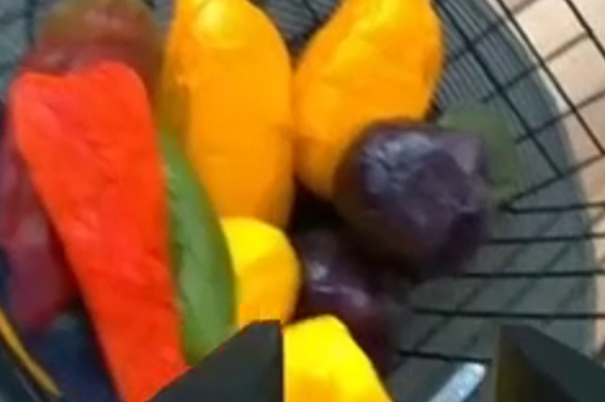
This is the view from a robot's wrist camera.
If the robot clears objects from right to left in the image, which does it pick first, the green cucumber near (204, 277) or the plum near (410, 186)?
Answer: the plum
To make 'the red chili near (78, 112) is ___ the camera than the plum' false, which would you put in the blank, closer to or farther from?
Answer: farther from
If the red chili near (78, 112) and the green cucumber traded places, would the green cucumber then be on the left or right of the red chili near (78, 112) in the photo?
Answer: left
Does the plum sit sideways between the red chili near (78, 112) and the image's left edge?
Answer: no
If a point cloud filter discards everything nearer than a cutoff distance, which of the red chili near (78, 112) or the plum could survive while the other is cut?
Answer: the plum
